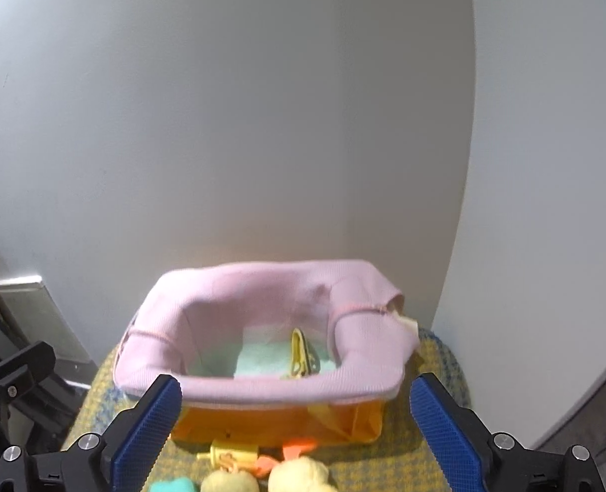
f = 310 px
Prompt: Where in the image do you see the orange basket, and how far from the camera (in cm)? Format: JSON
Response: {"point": [275, 423], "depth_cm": 31}

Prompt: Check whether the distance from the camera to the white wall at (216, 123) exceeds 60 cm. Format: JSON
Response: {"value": false}

